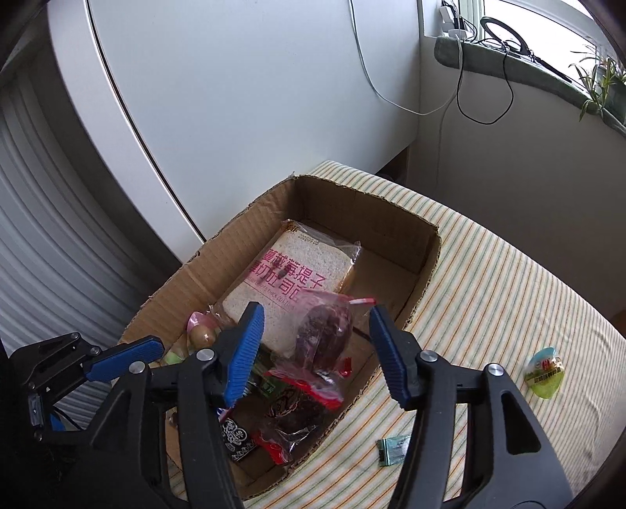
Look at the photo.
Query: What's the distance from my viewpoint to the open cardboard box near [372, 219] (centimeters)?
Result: 22.2
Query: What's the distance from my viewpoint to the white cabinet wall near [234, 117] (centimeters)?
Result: 23.4
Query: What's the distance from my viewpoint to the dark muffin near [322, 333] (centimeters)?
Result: 14.0
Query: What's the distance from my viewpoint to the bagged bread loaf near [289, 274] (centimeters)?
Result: 19.6
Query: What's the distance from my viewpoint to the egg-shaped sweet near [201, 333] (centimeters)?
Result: 19.1
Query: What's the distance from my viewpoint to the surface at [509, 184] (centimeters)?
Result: 45.3
